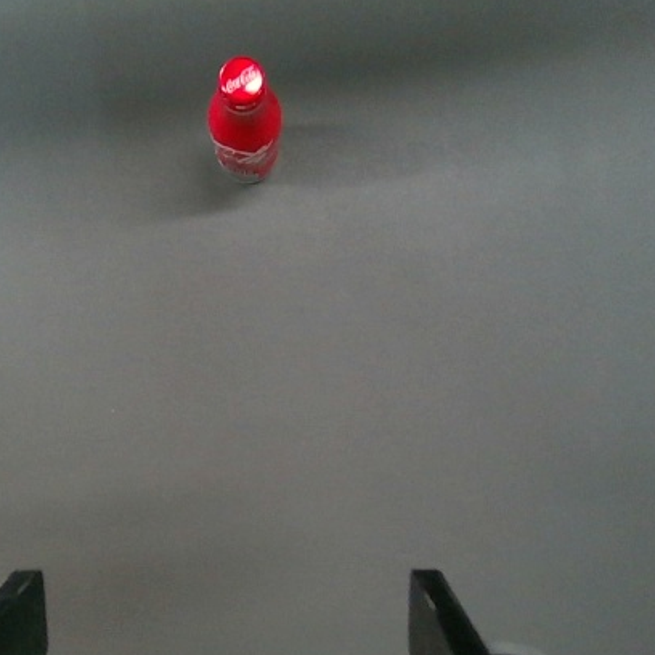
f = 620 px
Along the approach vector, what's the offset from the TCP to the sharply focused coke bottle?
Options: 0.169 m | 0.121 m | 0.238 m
0.238 m
